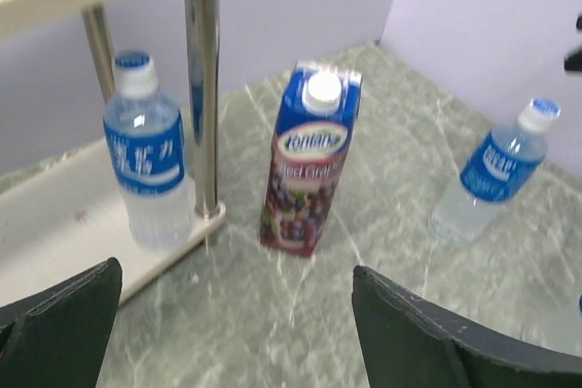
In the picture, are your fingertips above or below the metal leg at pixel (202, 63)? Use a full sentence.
In the picture, the fingertips are below the metal leg at pixel (202, 63).
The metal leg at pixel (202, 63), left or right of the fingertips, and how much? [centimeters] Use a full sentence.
The left-right offset of the metal leg at pixel (202, 63) with respect to the end effector is 3.5 centimeters left.
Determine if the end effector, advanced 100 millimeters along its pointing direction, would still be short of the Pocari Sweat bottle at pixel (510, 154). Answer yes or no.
yes
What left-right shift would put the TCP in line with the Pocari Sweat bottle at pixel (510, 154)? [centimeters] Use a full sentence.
With respect to the gripper tips, the lateral displacement of the Pocari Sweat bottle at pixel (510, 154) is 27.5 centimeters right.
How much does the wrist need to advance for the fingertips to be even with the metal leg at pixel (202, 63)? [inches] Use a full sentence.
Depth-wise, along the approach, the metal leg at pixel (202, 63) lies in front of the fingers by 8.3 inches.
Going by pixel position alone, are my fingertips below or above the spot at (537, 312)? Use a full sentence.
The fingertips appear above the spot at (537, 312) in the camera image.
